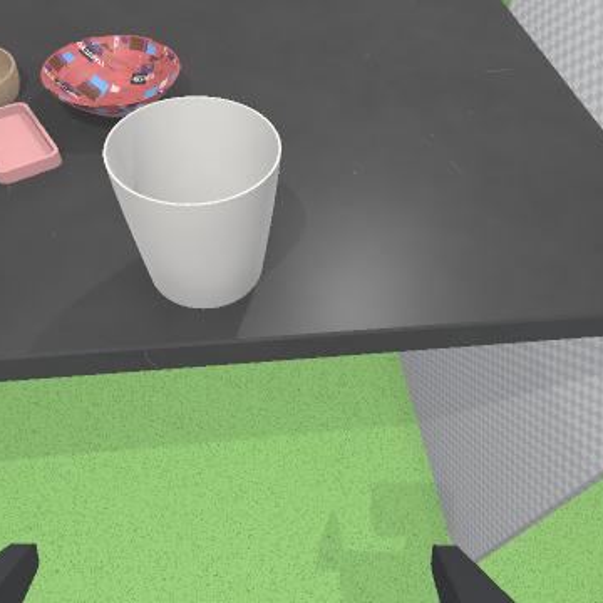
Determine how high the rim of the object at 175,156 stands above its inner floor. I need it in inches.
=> 3.8 in
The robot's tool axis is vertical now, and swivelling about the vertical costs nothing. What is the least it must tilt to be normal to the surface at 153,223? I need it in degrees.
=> 85 degrees
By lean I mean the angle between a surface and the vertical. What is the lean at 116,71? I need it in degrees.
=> 51 degrees
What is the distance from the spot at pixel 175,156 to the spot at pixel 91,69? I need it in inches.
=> 8.4 in
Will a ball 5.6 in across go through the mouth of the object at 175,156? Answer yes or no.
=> no
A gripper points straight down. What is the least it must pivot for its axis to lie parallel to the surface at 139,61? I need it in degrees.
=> 48 degrees
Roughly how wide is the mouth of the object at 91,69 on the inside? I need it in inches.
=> 4.4 in
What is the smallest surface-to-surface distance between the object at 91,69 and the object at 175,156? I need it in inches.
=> 4.5 in
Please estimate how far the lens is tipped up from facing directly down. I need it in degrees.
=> 38 degrees
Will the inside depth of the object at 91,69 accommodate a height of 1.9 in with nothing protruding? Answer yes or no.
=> no
